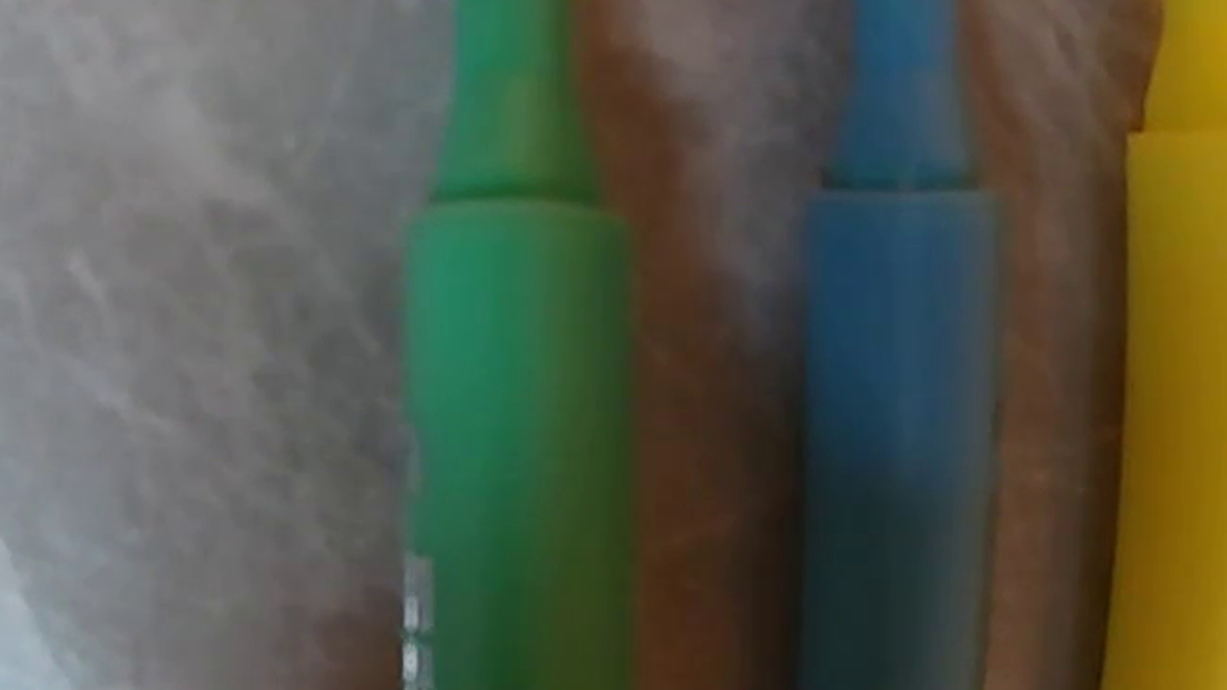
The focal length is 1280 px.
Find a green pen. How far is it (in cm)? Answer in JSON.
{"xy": [521, 302], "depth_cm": 7.5}
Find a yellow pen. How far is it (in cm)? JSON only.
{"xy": [1207, 161], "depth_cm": 8.6}
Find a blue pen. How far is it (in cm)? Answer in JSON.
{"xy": [905, 268], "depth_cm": 8.2}
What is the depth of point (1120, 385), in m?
0.099
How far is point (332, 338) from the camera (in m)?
0.093
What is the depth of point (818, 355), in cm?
8.7
